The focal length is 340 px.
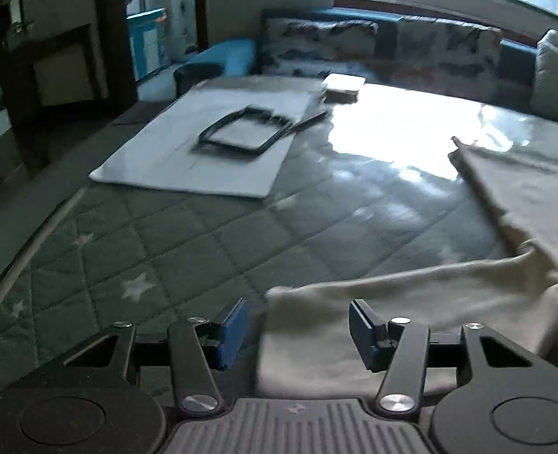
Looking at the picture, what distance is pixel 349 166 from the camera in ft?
1.17

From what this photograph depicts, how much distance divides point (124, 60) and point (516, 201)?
2.68 metres

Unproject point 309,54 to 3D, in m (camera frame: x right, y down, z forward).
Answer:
(0.151, -0.891, 1.596)

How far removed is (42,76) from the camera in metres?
2.10

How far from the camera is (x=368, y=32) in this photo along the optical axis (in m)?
1.56

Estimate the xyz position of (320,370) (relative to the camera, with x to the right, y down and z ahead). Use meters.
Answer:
(0.022, 0.080, 0.176)

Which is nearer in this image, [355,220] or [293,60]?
[355,220]

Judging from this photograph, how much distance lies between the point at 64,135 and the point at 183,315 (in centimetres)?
268.3

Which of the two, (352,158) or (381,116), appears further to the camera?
(381,116)

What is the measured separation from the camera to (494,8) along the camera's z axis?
1.81m

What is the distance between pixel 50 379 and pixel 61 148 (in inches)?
100.89

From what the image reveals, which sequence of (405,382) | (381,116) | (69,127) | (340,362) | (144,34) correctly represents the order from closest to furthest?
(405,382), (340,362), (381,116), (69,127), (144,34)

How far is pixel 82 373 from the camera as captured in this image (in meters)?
0.07

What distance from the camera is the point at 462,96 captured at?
5.019 feet

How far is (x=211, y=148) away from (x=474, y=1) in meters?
2.66

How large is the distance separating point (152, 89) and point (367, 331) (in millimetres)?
3206

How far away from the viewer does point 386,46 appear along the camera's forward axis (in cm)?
161.1

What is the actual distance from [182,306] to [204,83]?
0.51 metres

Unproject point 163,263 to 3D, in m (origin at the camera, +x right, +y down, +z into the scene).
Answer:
(-0.091, 0.028, 0.254)

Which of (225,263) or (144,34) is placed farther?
(144,34)

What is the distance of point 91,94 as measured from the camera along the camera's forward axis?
220.4 cm

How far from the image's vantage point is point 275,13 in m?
1.68

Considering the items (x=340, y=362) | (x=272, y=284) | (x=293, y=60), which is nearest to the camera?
(x=340, y=362)
